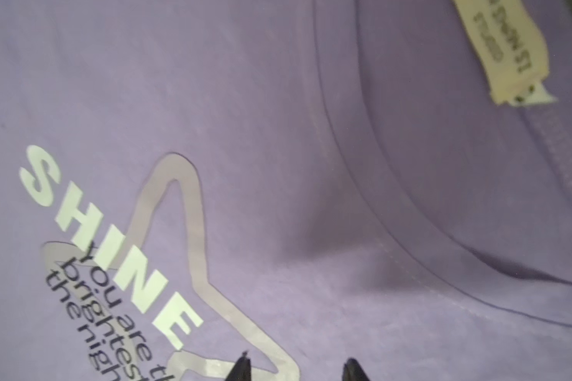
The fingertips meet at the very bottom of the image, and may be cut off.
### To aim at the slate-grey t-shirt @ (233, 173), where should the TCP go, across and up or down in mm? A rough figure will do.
left by 29; up by 52

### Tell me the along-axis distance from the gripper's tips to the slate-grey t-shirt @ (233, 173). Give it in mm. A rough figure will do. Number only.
57

